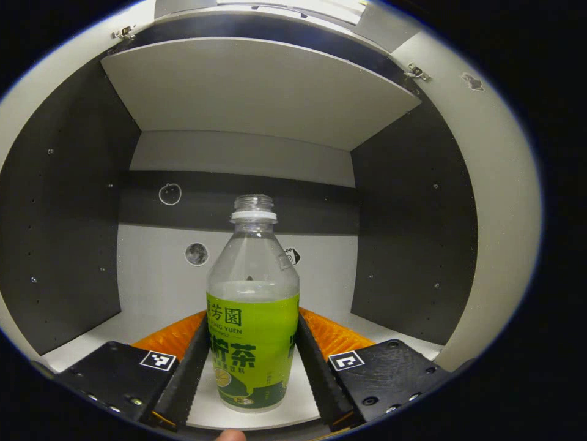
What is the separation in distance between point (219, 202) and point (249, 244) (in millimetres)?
199

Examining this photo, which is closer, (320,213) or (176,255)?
(176,255)

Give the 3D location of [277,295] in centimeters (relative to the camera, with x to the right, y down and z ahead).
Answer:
(-0.8, 5.0, 10.8)

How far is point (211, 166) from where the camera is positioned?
0.973ft

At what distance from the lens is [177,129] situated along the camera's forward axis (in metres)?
0.29

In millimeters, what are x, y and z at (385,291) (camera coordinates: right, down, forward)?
(168, 137, 298)

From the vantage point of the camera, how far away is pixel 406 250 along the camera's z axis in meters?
0.27

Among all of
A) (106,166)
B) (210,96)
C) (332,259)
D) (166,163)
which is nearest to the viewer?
(106,166)

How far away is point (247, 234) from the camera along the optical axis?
12.5cm

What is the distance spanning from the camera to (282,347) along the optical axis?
104 mm

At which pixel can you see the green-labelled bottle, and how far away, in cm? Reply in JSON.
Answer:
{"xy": [252, 318], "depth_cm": 9.8}

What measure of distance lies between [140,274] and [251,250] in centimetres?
26.8

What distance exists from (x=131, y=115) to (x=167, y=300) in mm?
390

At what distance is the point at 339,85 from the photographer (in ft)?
0.72

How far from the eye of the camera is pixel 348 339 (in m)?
0.10

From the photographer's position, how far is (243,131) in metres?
0.33

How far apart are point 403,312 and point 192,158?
45.7 cm

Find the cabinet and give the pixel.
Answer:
(53, 245)
